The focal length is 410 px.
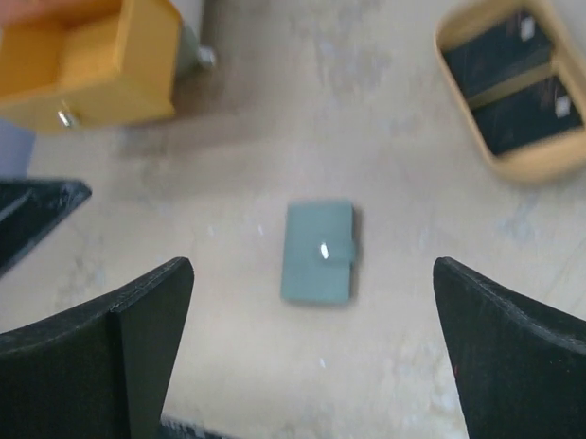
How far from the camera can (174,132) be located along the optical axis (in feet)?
1.91

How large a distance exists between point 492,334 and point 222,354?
41.4 centimetres

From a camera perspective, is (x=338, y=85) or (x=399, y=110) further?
(x=338, y=85)

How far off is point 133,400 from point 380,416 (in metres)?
0.33

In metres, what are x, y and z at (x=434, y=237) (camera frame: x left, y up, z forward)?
(-0.138, -0.018, 0.395)

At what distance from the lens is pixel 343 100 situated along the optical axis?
475mm

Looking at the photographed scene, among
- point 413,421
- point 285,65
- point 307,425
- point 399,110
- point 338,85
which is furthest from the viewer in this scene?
point 285,65

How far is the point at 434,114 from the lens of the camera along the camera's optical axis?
0.42 meters

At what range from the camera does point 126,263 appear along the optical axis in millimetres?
568

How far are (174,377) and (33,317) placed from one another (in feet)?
0.92

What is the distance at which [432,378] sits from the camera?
1.208 feet

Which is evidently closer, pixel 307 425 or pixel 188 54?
pixel 307 425

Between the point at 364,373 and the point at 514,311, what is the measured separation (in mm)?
332

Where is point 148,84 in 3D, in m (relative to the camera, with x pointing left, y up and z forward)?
(0.144, 0.135, 0.420)

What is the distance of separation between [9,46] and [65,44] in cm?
6.9

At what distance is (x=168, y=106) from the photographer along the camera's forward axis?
1.465 ft

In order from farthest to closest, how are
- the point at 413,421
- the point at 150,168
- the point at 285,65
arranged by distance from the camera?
the point at 150,168 > the point at 285,65 > the point at 413,421

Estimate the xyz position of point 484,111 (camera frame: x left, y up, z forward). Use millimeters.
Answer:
(-187, 106, 392)

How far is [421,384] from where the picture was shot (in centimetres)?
37.1

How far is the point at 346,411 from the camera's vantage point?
396 mm

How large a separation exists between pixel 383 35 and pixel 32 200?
395 mm

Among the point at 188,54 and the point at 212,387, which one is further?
the point at 188,54

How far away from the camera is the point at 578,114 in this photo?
13.98 inches
